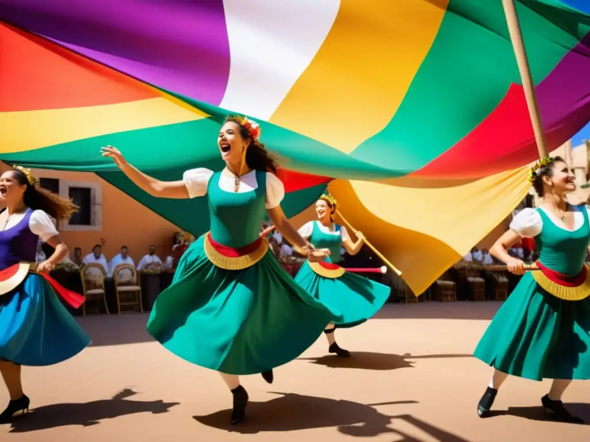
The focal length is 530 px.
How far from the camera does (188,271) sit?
95.8 inches

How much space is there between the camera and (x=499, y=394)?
2857 mm

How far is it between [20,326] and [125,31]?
199 cm

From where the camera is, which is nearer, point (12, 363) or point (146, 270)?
point (12, 363)

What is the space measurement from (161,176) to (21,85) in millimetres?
985

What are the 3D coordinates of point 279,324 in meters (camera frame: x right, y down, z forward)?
(-0.07, 0.46, 2.35)

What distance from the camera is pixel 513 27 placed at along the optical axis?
2.81 meters

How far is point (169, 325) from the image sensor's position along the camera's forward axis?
2340 mm

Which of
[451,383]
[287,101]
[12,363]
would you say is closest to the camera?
[12,363]

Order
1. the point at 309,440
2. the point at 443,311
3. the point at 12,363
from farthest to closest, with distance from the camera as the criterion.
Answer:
1. the point at 443,311
2. the point at 12,363
3. the point at 309,440

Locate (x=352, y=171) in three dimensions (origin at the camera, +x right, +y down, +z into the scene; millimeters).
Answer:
(382, -332, 3525)

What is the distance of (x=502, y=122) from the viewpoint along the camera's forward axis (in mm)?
4090

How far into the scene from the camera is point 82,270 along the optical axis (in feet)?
23.5

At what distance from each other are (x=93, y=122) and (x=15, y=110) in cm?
45

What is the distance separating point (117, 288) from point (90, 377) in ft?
14.4

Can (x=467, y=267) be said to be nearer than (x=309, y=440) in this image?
No

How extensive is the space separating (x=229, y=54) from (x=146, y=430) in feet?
8.39

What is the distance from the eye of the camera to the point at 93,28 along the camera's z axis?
3307mm

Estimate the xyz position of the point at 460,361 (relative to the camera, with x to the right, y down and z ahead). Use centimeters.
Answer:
(121, 103, 387)

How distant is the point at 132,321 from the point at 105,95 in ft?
13.0

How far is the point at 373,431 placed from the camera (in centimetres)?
221

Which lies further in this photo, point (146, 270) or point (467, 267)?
point (467, 267)

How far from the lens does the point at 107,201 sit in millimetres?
8953
